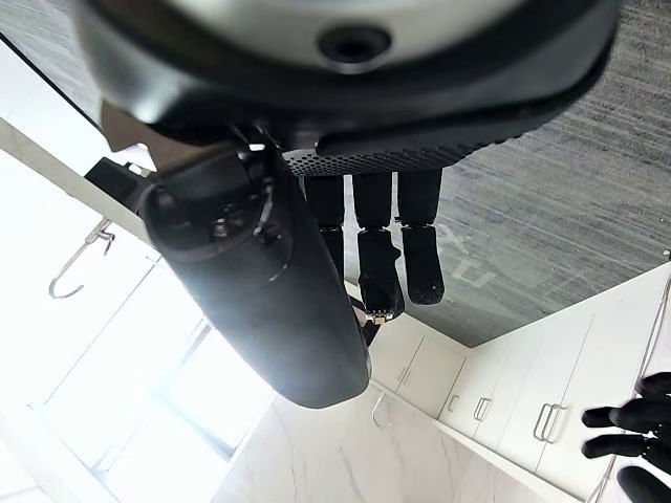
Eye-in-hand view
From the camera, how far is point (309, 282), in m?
0.067 meters or so.
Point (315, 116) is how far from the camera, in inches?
Roughly 2.0 inches from the viewpoint.
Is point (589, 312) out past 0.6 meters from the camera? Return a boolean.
true
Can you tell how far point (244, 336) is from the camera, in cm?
Roughly 7.0 centimeters.
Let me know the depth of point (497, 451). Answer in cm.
146.2 centimeters, roughly.
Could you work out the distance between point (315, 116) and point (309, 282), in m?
It comes to 0.033 meters.
